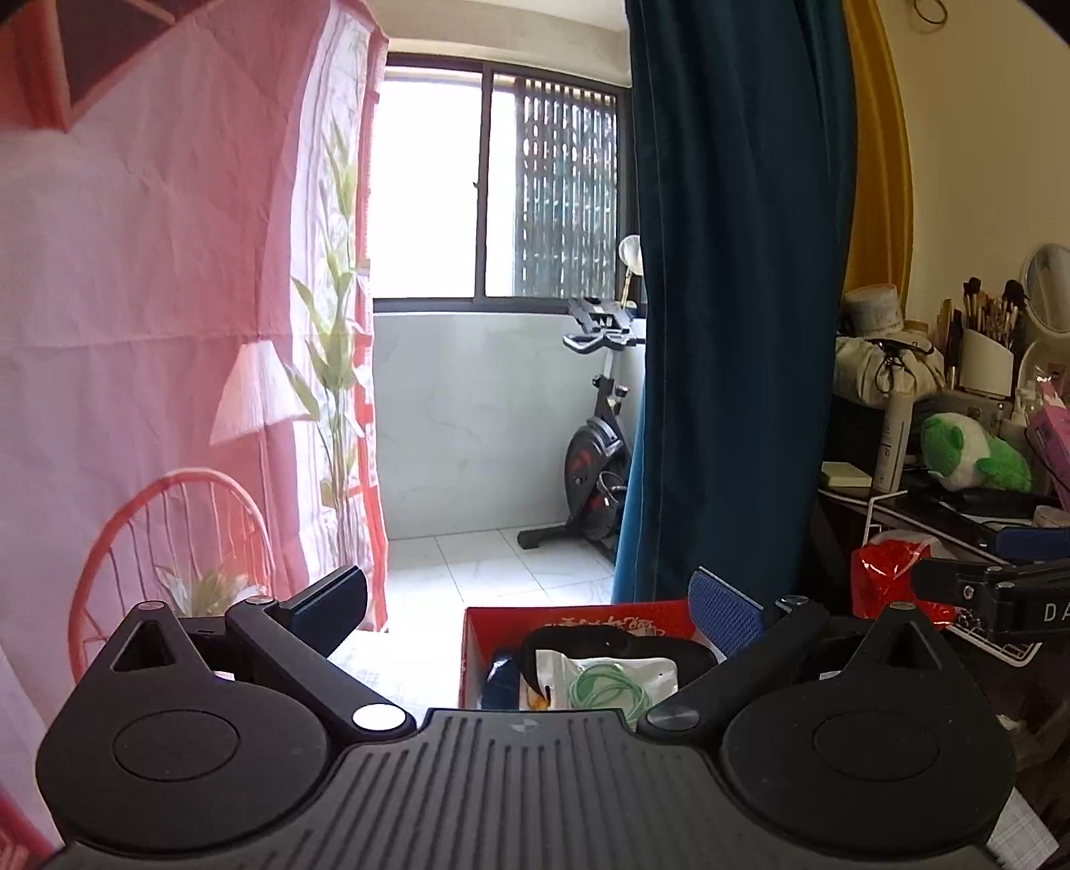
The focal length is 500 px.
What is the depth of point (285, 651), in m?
0.073
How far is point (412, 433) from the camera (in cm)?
216.1
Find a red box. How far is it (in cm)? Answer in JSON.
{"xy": [492, 630], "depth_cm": 56.7}
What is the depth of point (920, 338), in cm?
66.6
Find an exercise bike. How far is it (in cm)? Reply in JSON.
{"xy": [596, 457], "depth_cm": 195.8}
